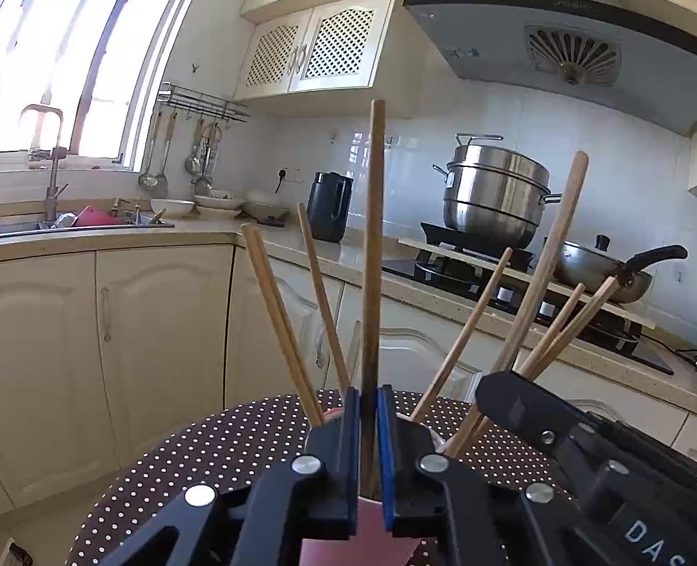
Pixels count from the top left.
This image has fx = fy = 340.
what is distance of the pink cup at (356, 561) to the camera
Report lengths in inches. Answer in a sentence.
From the viewpoint of this photo, the pink cup at (356, 561) is 5.4in away.
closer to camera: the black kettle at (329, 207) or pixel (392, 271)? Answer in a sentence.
From the camera's viewpoint, the closer of the black kettle at (329, 207) and pixel (392, 271) is pixel (392, 271).
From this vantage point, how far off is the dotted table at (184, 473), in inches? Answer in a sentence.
The dotted table at (184, 473) sits 9.0in from the camera.
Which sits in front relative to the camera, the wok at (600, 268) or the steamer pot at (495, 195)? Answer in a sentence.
In the depth comparison of the wok at (600, 268) and the steamer pot at (495, 195), the closer one is the wok.
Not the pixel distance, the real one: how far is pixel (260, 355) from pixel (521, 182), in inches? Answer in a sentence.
The distance of pixel (260, 355) from pixel (521, 182) is about 34.1in.
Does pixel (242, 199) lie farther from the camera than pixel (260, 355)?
yes
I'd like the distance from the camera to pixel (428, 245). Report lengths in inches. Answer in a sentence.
Relative to the camera, pixel (428, 245) sits at a depth of 32.1in.
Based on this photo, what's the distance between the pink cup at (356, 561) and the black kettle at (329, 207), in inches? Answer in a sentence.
The pink cup at (356, 561) and the black kettle at (329, 207) sit about 41.8in from each other.
